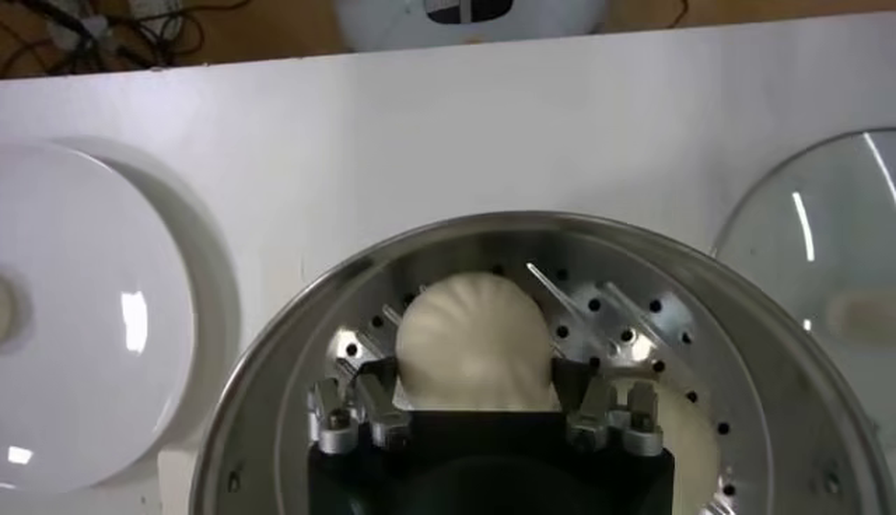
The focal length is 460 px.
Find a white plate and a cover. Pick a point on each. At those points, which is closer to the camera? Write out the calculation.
White plate: pixel (84, 322), depth ≈ 43.0 cm
Cover: pixel (826, 267), depth ≈ 38.2 cm
Depths: 38.2 < 43.0
Closer: cover
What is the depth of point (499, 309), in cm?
23.1
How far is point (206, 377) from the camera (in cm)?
42.7
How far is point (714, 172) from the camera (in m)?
0.384
